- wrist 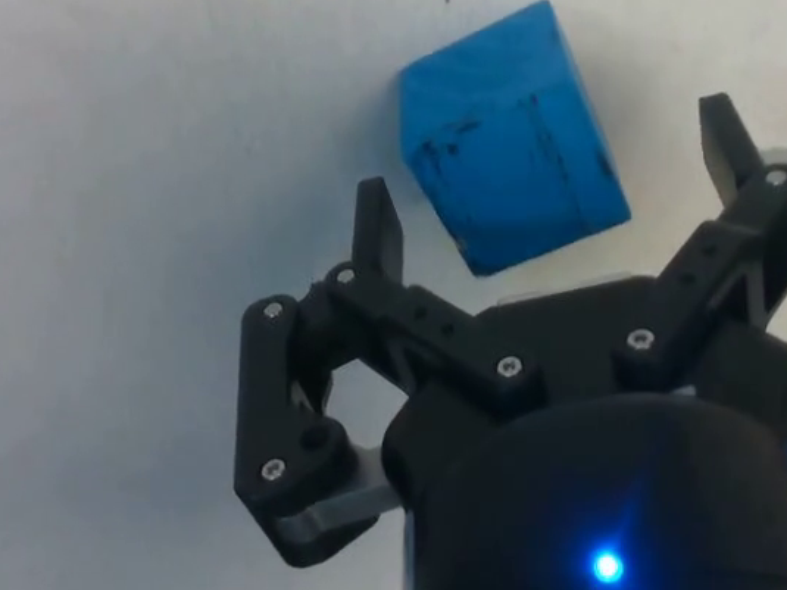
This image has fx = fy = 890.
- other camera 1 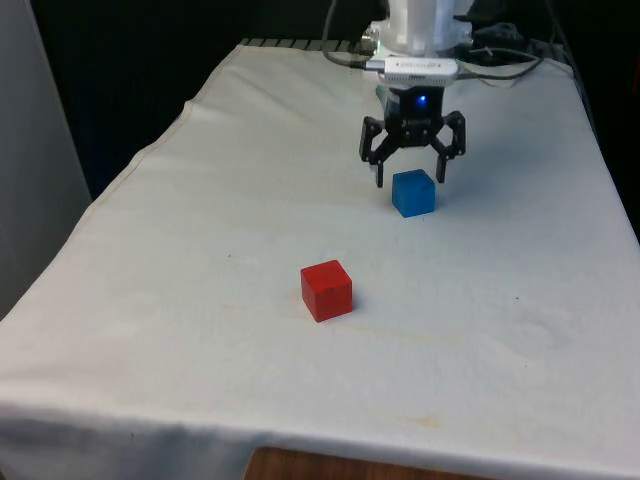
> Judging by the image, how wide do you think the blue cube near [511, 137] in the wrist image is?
about 1.9 inches
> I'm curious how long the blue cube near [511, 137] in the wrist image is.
about 2.7 inches
